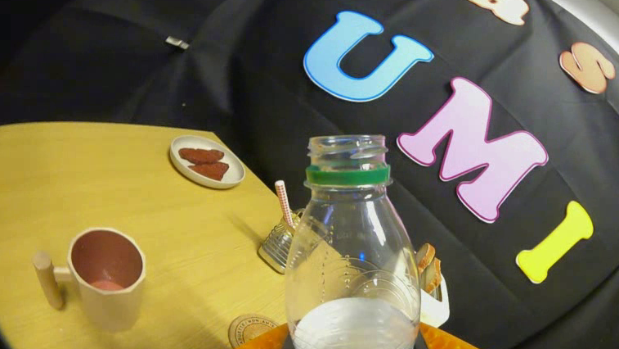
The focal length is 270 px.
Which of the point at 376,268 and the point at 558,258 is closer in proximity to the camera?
the point at 376,268

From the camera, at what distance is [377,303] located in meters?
0.081

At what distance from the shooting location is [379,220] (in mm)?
89

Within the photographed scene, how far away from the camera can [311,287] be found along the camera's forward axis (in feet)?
0.288

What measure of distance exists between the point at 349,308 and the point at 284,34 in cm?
92.9

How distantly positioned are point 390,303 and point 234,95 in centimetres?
92.1

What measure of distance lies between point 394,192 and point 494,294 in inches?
18.29

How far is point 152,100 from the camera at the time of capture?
3.009 feet

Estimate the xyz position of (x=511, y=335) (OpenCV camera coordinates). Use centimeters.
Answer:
(63.9, 58.1, 52.4)

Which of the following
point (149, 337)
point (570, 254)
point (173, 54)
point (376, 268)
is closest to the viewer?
point (376, 268)

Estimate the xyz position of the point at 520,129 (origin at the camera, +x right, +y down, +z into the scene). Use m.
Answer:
(0.542, -0.165, 0.543)

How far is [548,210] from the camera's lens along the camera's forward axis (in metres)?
0.509

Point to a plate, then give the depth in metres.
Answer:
[205, 162], 0.663 metres

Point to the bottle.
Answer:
[352,278]

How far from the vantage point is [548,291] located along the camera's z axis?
0.489m

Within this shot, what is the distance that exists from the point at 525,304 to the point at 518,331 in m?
0.133

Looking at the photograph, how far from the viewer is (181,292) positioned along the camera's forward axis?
11.96 inches

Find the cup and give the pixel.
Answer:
(106,278)

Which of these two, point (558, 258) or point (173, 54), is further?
point (173, 54)

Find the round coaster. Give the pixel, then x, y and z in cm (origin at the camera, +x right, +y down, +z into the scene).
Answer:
[248, 328], at (-9.0, 22.4, 29.0)

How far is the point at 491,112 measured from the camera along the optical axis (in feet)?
1.877
